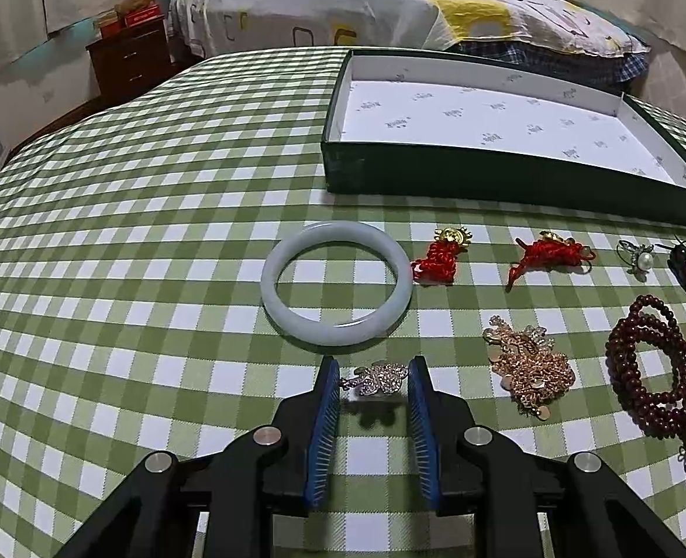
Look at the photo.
How far away does the surface at (528,260) sit from the point where this was shot? Answer: I'd say 16.8 centimeters.
What depth does the camera see the bed seen at (375,13) at? Answer: Roughly 55.0 centimeters.
Using depth, how far is the surface at (285,503) from the surface at (650,99)? Answer: Around 199.8 centimeters, point to point.
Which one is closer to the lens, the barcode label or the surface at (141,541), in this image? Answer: I can't tell, because I don't see any barcode label.
Which is at less depth: the nightstand or the surface at (78,180)? Answer: It's the surface at (78,180).
